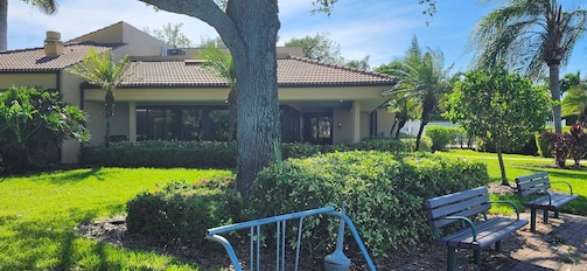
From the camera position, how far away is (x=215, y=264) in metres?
5.14

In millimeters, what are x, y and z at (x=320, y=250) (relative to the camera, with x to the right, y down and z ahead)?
(314, 1368, 5319)

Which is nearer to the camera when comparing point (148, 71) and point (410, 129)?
point (148, 71)

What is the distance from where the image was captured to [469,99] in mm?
10958

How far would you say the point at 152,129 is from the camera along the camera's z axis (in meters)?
20.9

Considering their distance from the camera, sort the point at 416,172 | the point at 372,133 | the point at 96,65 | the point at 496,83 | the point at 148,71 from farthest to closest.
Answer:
1. the point at 372,133
2. the point at 148,71
3. the point at 96,65
4. the point at 496,83
5. the point at 416,172

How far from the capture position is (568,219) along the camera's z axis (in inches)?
336

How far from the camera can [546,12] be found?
1834cm

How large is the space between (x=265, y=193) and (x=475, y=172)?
4.13 meters

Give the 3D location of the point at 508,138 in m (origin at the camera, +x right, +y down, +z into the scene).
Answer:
(5.09, 0.07, 10.94)

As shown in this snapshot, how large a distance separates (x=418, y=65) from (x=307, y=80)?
426 centimetres

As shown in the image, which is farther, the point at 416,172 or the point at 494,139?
the point at 494,139

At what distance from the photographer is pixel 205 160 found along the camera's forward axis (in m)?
16.3

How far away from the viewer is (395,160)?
693 centimetres

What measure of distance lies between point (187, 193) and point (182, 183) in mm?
923

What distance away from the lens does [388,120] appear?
30498 millimetres

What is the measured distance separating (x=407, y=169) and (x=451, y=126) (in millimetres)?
33065

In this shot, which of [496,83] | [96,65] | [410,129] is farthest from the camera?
[410,129]

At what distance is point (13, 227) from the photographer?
256 inches

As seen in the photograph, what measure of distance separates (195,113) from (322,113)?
266 inches

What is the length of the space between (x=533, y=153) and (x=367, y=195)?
25.9 meters

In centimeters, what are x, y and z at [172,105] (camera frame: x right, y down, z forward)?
(-575, -141, 2079)

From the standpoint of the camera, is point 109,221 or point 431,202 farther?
point 109,221
